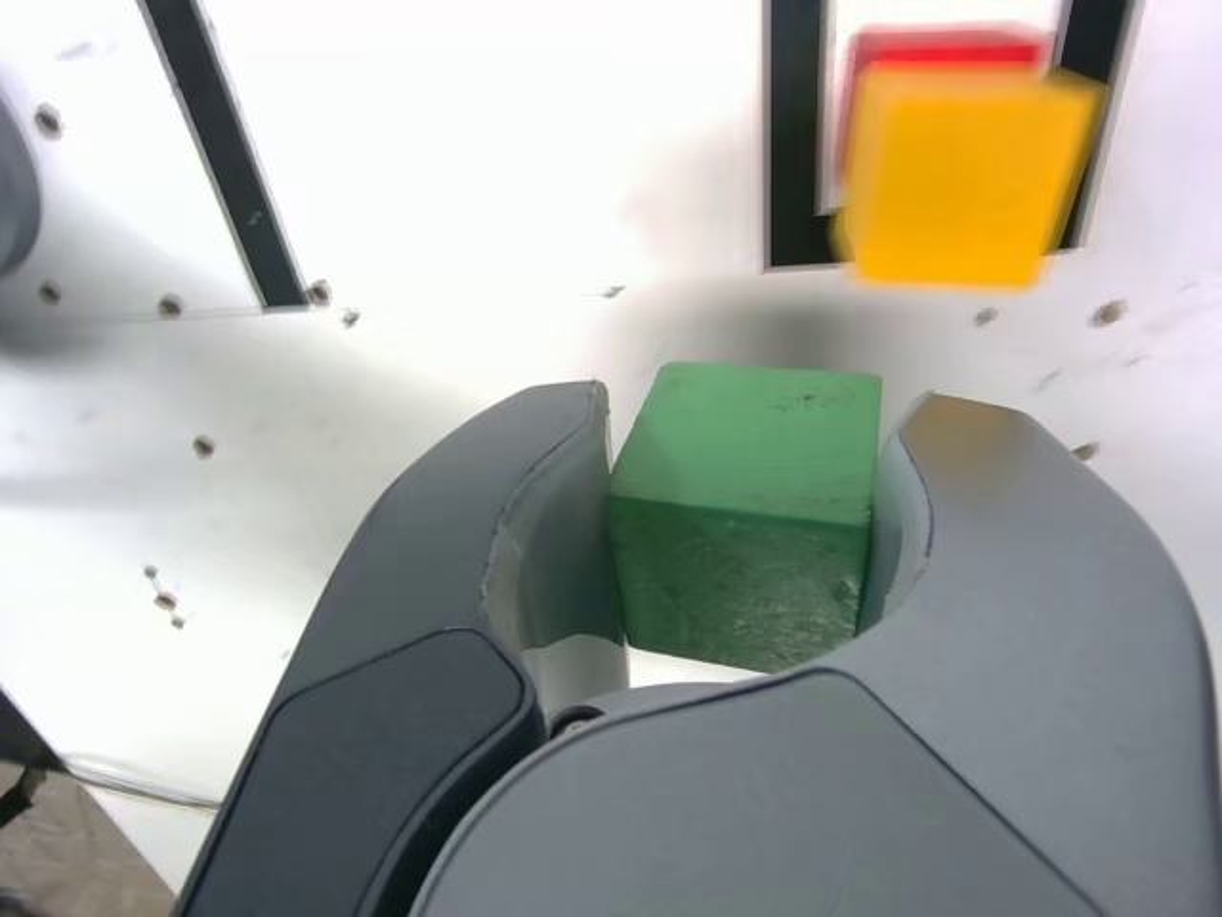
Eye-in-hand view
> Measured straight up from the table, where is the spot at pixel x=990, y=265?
Approximately 8 cm.
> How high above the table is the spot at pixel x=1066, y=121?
Approximately 8 cm.
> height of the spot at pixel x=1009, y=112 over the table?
Approximately 8 cm.
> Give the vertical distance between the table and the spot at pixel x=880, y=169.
Approximately 8 cm.
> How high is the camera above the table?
Approximately 25 cm.
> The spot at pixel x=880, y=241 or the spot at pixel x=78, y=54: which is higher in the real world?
The spot at pixel x=880, y=241.
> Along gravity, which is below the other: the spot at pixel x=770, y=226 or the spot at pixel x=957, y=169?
The spot at pixel x=770, y=226.
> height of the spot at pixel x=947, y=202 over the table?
Approximately 8 cm.
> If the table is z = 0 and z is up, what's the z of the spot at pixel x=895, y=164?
Approximately 8 cm.
